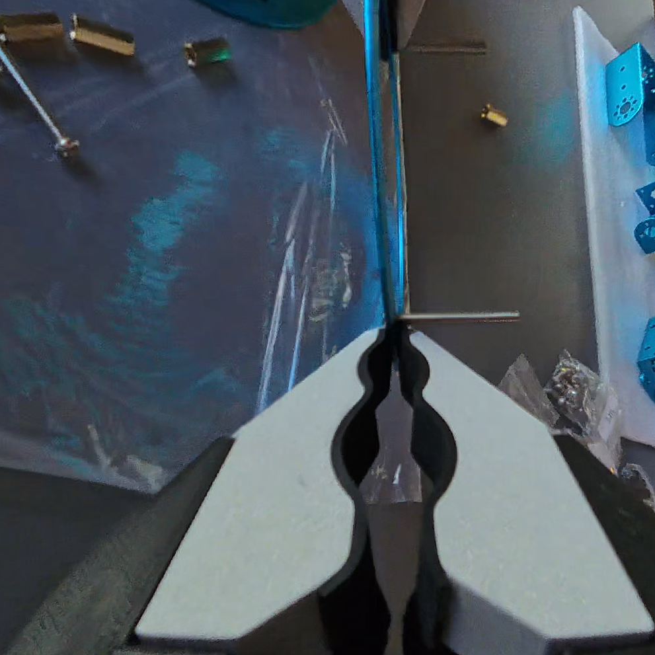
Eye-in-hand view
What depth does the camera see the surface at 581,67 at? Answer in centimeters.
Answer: Close to 37.0 centimeters.
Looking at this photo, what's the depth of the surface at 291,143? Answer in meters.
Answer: Somewhere near 0.208 meters.
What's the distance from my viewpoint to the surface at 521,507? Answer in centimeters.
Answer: Approximately 7.5 centimeters.
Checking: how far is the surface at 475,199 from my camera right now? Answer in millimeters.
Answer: Approximately 264 millimeters.
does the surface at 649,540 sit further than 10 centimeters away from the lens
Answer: no
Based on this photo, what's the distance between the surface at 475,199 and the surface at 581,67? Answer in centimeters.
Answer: Around 18.8 centimeters.
